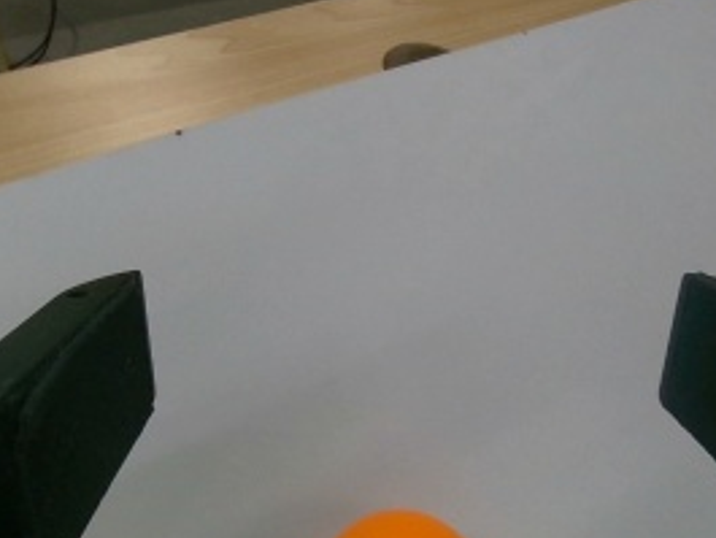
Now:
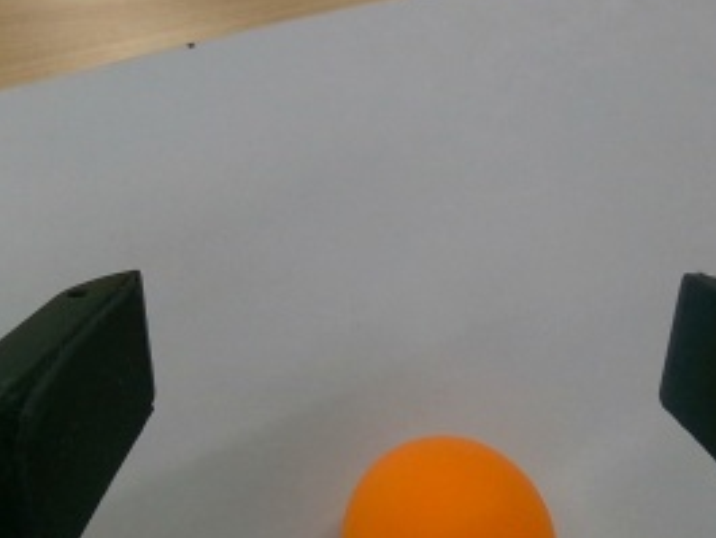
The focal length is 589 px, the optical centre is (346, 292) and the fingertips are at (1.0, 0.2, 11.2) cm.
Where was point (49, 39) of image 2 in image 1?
[51, 122]
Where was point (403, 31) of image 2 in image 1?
[378, 107]
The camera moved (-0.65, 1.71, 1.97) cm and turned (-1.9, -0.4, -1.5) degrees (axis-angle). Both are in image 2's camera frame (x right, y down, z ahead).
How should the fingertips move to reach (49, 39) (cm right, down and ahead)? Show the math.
Match in image 1: (51, 122)
Lens distortion: small
With the camera's turn undone = (51, 122) rotated by (1.9, 0.4, 1.5) degrees = (58, 94)
Parallax in y = 94 - 39 = 55 px
Pixels from centre = 94 - 292 = -198 px
Depth = (focal length * move down - pixels from centre * move ahead) / parallax = (589 * 1.71 - (-198) * 1.97) / 55 = (1007.19 - (-390.06)) / 55 = 1397.25 / 55 = 25.4 cm
Right of the camera ~ -12.9 cm
Down from the camera ~ -11.1 cm
Offset = (right, down, depth) - fingertips = (-12.9, -11.1, 25.4) - (1.0, 0.2, 11.2) = (-13.9, -11.3, 14.2) cm
Between the fingers? no
